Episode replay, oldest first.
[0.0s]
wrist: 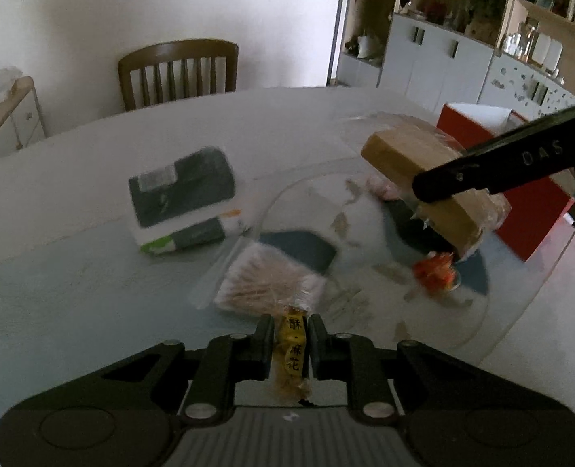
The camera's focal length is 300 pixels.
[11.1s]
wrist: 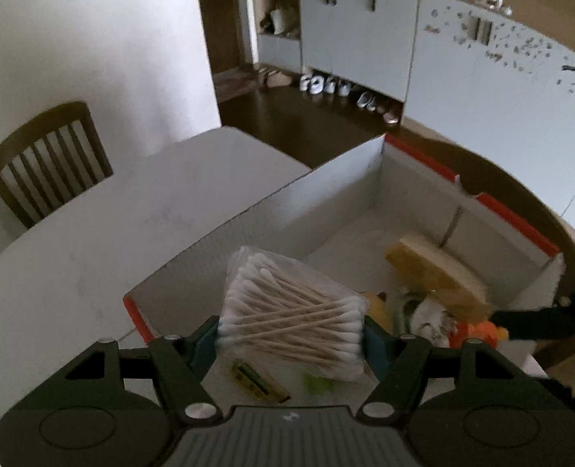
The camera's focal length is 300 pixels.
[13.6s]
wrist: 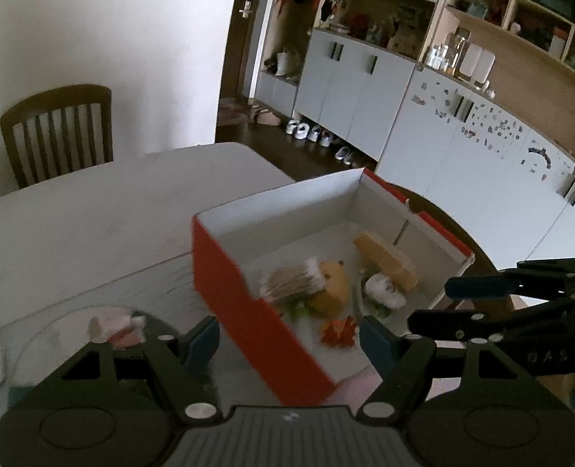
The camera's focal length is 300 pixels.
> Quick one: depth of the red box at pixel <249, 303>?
approx. 25.4 centimeters
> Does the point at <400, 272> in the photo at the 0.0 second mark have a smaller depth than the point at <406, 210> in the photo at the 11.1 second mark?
yes
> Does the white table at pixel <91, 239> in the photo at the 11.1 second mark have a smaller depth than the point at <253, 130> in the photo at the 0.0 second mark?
yes
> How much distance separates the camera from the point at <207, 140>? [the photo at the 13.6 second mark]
approx. 138.6 centimeters
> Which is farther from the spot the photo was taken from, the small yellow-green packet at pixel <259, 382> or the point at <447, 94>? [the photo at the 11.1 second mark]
the point at <447, 94>
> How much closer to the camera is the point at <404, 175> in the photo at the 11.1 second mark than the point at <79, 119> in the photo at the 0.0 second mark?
61.5 centimeters
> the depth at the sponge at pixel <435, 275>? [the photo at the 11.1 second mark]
approx. 23.1 centimeters
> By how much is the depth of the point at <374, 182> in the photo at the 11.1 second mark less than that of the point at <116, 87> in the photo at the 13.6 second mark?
60.8 centimeters
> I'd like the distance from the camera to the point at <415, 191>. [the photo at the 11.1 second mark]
approx. 29.1 centimeters
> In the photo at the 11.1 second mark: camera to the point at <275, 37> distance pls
approx. 230.2 centimeters
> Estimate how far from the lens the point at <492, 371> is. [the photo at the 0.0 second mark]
approx. 19.6 centimeters
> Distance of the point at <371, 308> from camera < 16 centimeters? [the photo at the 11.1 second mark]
no
